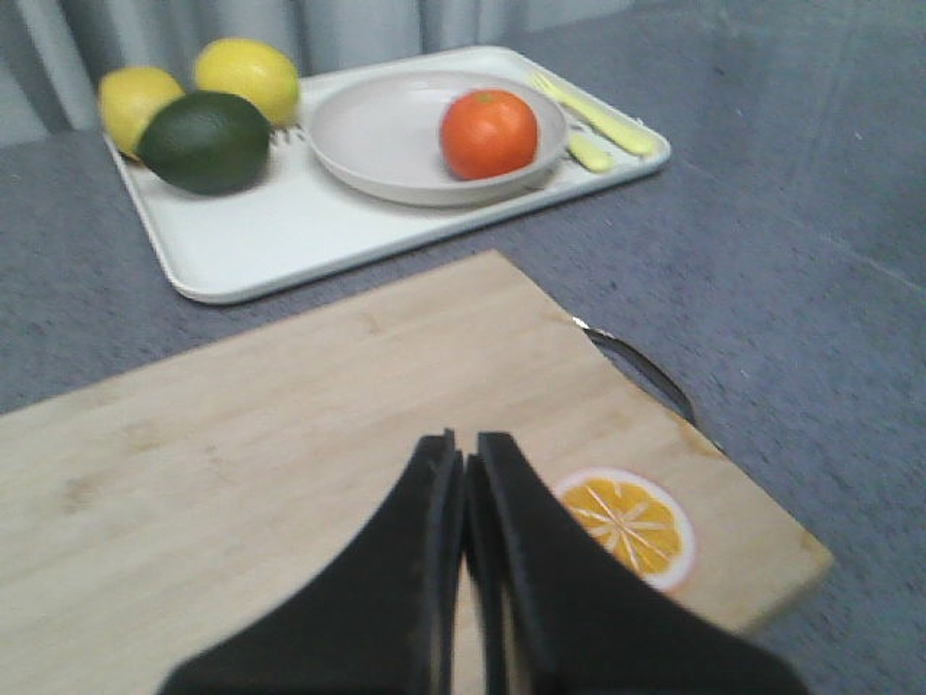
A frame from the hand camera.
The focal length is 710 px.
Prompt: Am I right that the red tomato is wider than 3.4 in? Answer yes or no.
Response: no

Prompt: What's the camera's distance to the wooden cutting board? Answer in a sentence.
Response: I'd estimate 11.3 in.

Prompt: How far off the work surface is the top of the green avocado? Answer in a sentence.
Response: It reaches 2.6 in.

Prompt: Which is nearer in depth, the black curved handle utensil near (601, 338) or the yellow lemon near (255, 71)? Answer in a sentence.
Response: It's the black curved handle utensil.

